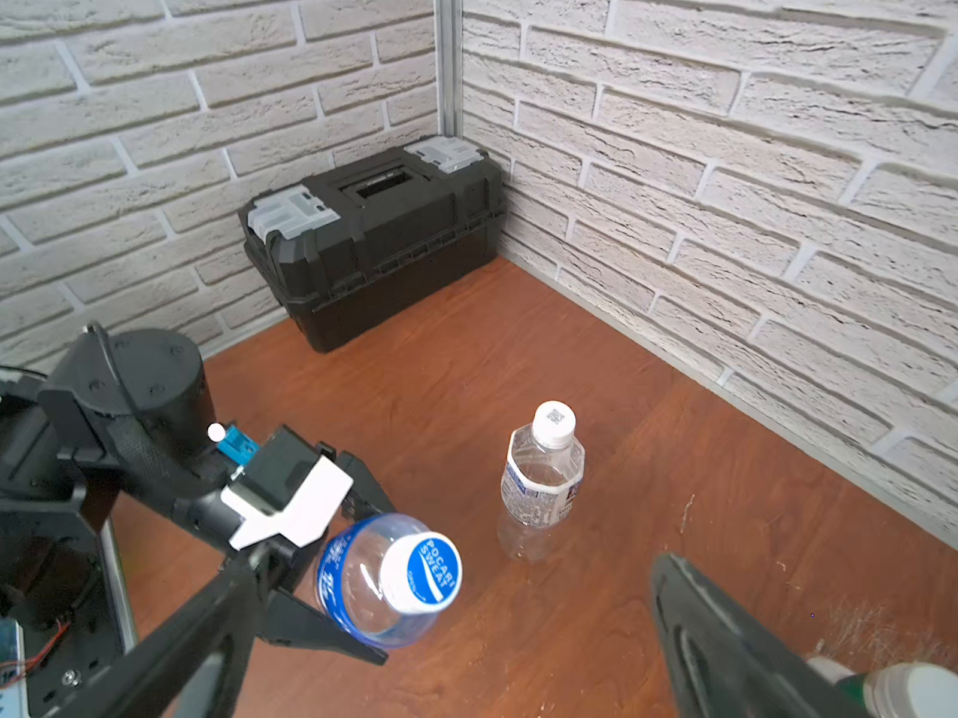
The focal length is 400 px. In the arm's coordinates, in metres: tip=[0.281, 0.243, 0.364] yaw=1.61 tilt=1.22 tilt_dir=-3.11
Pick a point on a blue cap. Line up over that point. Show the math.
Blue cap: at (426, 572)
Where the gripper would land: (459, 715)
Offset right in the picture: about -0.014 m
Offset up in the picture: about 0.025 m
Picture right, in the arm's axes = (cos(yaw), sin(yaw)) = (cos(1.61), sin(1.61)) = (-0.039, 0.999)
Picture up, in the arm's axes = (-sin(yaw), cos(yaw)) = (-0.999, -0.039)
Move = offset right * picture right + offset up * picture up = -0.014 * (-0.039, 0.999) + 0.025 * (-0.999, -0.039) = (-0.024, -0.015) m
Goal = tip + move = (0.281, 0.243) + (-0.024, -0.015) = (0.257, 0.228) m
Distance to move = sqrt((-0.024)^2 + (-0.015)^2) = 0.028 m
Already lined up (within 0.02 m)? 0.028 >= 0.02, so no
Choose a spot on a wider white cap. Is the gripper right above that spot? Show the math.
Wider white cap: at (924, 687)
Where the gripper would land: (459, 715)
Offset right in the picture: about 0.247 m
Offset up in the picture: about 0.001 m
Picture right, in the arm's axes = (cos(yaw), sin(yaw)) = (cos(1.61), sin(1.61)) = (-0.039, 0.999)
Picture up, in the arm's axes = (-sin(yaw), cos(yaw)) = (-0.999, -0.039)
Move = offset right * picture right + offset up * picture up = 0.247 * (-0.039, 0.999) + 0.001 * (-0.999, -0.039) = (-0.011, 0.247) m
Goal = tip + move = (0.281, 0.243) + (-0.011, 0.247) = (0.270, 0.490) m
Distance to move = sqrt((-0.011)^2 + 0.247^2) = 0.247 m
Lined up (within 0.02 m)? 0.247 >= 0.02, so no
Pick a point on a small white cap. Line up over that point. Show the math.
Small white cap: at (552, 422)
Where the gripper would land: (459, 715)
Offset right in the picture: about 0.067 m
Offset up in the picture: about 0.140 m
Picture right, in the arm's axes = (cos(yaw), sin(yaw)) = (cos(1.61), sin(1.61)) = (-0.039, 0.999)
Picture up, in the arm's axes = (-sin(yaw), cos(yaw)) = (-0.999, -0.039)
Move = offset right * picture right + offset up * picture up = 0.067 * (-0.039, 0.999) + 0.140 * (-0.999, -0.039) = (-0.142, 0.061) m
Goal = tip + move = (0.281, 0.243) + (-0.142, 0.061) = (0.139, 0.304) m
Distance to move = sqrt((-0.142)^2 + 0.061^2) = 0.155 m
Already lined up (within 0.02 m)? 0.155 >= 0.02, so no
